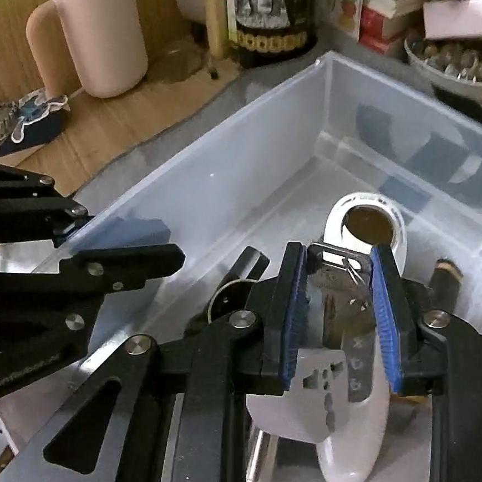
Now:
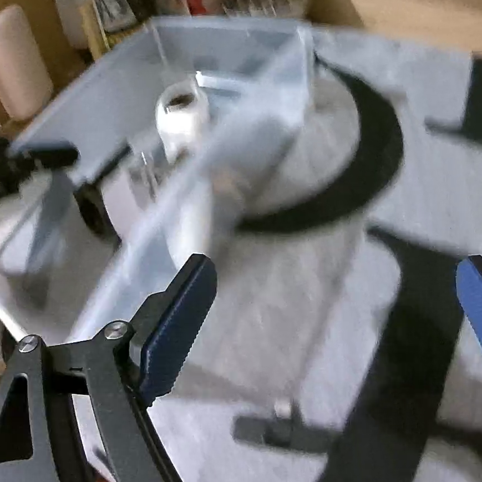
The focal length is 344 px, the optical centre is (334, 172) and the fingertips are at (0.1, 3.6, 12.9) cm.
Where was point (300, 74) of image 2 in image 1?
out of view
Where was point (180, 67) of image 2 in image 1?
[342, 127]
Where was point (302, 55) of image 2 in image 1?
out of view
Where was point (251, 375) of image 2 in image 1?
out of view
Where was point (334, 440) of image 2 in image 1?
out of view
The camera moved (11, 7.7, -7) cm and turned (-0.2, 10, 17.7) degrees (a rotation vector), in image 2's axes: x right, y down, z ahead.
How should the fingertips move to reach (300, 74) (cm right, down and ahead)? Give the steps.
In image 1: out of view, so can't triangulate
Estimated depth ≈ 25.2 cm
Right of the camera ≈ -2.6 cm
Down from the camera ≈ -7.4 cm
Offset = (right, down, depth) - fingertips = (-2.6, -7.4, 25.2) - (0.1, 3.6, 12.9) = (-2.7, -11.0, 12.3) cm
Would closing now pinch that exact spot? no
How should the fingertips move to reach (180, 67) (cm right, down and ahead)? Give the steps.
In image 1: (342, 127)
Lens distortion: too large to triangulate
Estimated depth ≈ 29.6 cm
Right of the camera ≈ -14.8 cm
Down from the camera ≈ -10.1 cm
Offset = (right, down, depth) - fingertips = (-14.8, -10.1, 29.6) - (0.1, 3.6, 12.9) = (-14.9, -13.7, 16.7) cm
Would closing now pinch that exact spot? no
